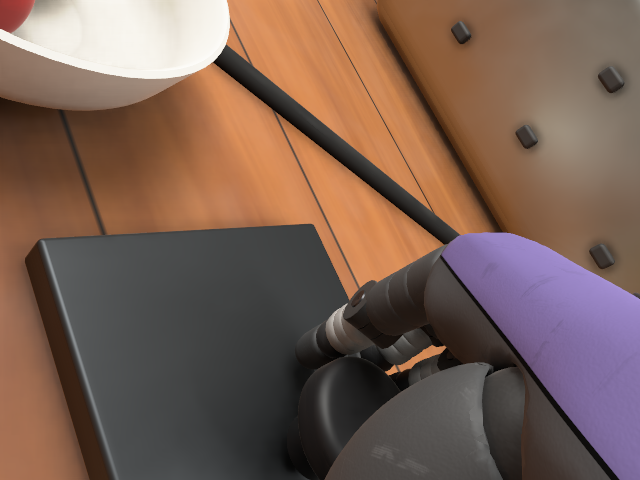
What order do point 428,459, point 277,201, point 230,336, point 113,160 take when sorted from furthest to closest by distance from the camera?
point 277,201 → point 113,160 → point 230,336 → point 428,459

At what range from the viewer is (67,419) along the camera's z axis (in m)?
0.151

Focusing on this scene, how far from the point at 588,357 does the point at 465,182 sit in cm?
42.0

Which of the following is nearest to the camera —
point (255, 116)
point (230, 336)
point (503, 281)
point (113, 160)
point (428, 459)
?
point (428, 459)

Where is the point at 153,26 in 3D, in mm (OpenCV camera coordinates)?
(-75, -96, 238)

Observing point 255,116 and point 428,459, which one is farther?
point 255,116

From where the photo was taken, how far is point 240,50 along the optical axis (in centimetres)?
32.0

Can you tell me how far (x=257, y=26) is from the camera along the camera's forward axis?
35.1 centimetres

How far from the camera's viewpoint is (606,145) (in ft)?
1.291

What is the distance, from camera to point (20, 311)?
0.157m

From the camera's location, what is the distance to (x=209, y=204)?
0.235 meters

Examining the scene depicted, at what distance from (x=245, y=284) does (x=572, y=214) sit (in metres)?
0.308

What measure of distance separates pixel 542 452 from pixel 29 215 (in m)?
0.169

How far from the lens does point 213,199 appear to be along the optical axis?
0.238m

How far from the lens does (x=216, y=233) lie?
20.9 cm

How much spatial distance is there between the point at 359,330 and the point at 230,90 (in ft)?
0.588

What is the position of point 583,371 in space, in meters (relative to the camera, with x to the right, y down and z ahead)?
(0.034, 0.017, 0.067)

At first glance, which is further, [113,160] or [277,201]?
[277,201]

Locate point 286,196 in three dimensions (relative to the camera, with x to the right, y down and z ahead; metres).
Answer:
(-0.018, -0.023, 0.277)

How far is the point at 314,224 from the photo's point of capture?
11.09 inches

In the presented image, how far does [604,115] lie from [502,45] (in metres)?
0.102

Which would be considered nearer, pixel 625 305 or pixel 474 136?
pixel 625 305

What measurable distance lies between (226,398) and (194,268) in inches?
1.89
